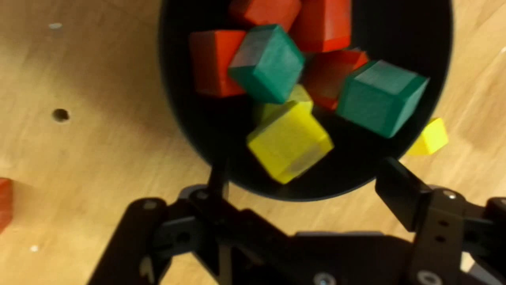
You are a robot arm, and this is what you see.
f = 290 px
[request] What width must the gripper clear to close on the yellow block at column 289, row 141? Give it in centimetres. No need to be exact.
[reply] 4cm.
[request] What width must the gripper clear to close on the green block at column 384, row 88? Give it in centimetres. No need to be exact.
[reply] 4cm.
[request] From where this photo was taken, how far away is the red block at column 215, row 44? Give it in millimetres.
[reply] 160mm.
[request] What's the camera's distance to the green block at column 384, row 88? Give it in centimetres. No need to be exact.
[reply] 17cm.
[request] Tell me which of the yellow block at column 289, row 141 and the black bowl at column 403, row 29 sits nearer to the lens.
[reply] The yellow block.
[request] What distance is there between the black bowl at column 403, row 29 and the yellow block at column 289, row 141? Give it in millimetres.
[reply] 119mm.
